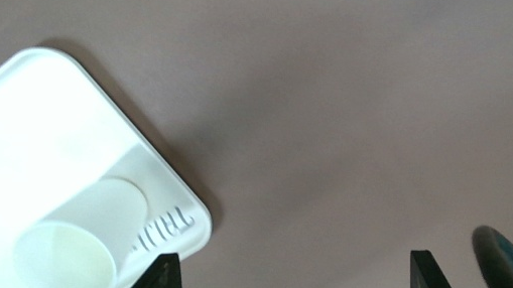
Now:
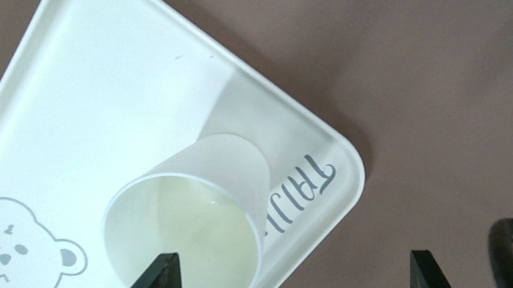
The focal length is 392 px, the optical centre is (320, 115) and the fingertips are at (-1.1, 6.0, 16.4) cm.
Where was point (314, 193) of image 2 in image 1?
[176, 232]
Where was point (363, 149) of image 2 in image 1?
[215, 214]
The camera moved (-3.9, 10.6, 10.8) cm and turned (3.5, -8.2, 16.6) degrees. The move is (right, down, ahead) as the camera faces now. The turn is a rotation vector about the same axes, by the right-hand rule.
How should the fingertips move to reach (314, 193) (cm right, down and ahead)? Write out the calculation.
Same point in image 1: (176, 232)
Lens distortion: small
Without the rotation = (176, 232) rotated by (-3.5, 8.2, -16.6) degrees = (275, 282)
Shift in y = 282 - 193 = 89 px
Pixels from centre = 282 - 115 = 167 px
Depth = (focal length × move down - pixels from centre × move ahead) / shift = (392 × 10.6 - 167 × 10.8) / 89 = (4155.2 - 1803.6) / 89 = 2351.6 / 89 = 26.4 cm
Right of the camera = (x - centre x) × depth / focal length = (314 - 320) × 26.4 / 392 = -0.4 cm
Down from the camera = (y - centre y) × depth / focal length = (193 - 115) × 26.4 / 392 = 5.3 cm
Offset = (right, down, depth) - fingertips = (-0.4, 5.3, 26.4) - (-1.1, 6.0, 16.4) = (0.7, -0.7, 10.0) cm
Between the fingers? no
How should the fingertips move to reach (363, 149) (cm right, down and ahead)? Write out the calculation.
Same point in image 1: (215, 214)
Lens distortion: small
Without the rotation = (215, 214) rotated by (-3.5, 8.2, -16.6) degrees = (307, 255)
Shift in y = 255 - 149 = 106 px
Pixels from centre = 255 - 115 = 140 px
Depth = (focal length × move down - pixels from centre × move ahead) / shift = (392 × 10.6 - 140 × 10.8) / 106 = (4155.2 - 1512) / 106 = 2643.2 / 106 = 24.9 cm
Right of the camera = (x - centre x) × depth / focal length = (363 - 320) × 24.9 / 392 = 2.7 cm
Down from the camera = (y - centre y) × depth / focal length = (149 - 115) × 24.9 / 392 = 2.2 cm
Offset = (right, down, depth) - fingertips = (2.7, 2.2, 24.9) - (-1.1, 6.0, 16.4) = (3.8, -3.8, 8.5) cm
Between the fingers? no
